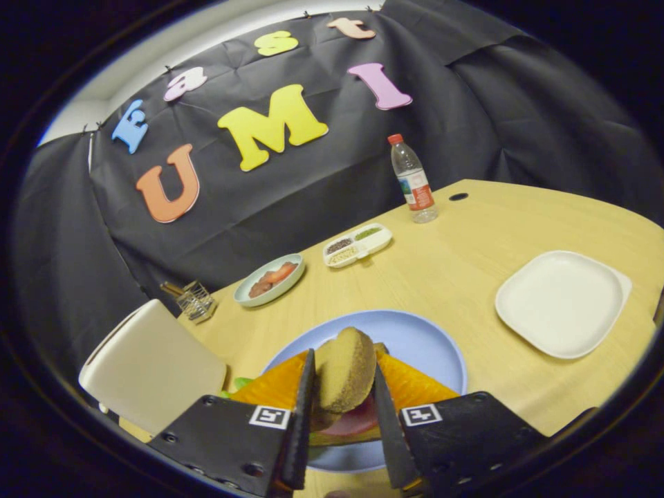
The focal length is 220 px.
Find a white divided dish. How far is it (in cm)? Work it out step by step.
Pixel: (375, 243)
Endpoints: (323, 259), (389, 230)
Size in pixels = √((389 − 323)² + (259 − 230)²) = 72 px
Physical size ≈ 17.2 cm
Depth = focal length × physical size ÷ size in pixels = 220 × 17.2 ÷ 72 = 52.6 cm
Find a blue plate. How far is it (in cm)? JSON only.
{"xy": [420, 344], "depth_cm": 18.7}
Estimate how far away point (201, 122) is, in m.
0.60
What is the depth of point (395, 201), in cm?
81.9
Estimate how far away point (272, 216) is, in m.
0.77
